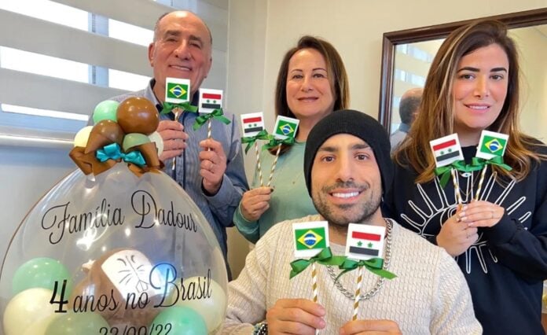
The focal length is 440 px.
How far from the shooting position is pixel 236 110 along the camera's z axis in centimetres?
236

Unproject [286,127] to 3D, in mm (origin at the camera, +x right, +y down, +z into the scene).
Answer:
(42, -128, 1438)

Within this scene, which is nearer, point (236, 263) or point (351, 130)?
point (351, 130)

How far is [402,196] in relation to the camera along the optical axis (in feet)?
4.11

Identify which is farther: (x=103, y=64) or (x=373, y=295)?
(x=103, y=64)

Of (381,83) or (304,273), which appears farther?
(381,83)

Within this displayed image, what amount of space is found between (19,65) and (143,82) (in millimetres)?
516

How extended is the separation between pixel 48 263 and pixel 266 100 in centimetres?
193

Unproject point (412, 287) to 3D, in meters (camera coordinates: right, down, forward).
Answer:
(0.30, 0.26, 0.95)

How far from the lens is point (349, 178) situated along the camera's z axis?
98cm

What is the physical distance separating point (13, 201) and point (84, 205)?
0.98 meters

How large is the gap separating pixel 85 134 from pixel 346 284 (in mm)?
618

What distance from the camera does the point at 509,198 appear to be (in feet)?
3.77

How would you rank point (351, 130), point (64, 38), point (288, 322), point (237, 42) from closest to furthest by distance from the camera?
point (288, 322) < point (351, 130) < point (64, 38) < point (237, 42)

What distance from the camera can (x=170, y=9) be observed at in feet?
6.59

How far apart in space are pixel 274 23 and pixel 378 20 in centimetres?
64

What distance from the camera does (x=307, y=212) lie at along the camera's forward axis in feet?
4.46

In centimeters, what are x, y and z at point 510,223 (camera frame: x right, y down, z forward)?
(57, 14, 107)

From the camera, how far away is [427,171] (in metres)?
1.21

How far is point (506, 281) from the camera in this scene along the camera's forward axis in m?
1.13

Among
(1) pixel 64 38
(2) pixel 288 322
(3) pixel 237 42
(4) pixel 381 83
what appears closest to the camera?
(2) pixel 288 322

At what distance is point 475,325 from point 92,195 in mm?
812

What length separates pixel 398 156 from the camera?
133 cm
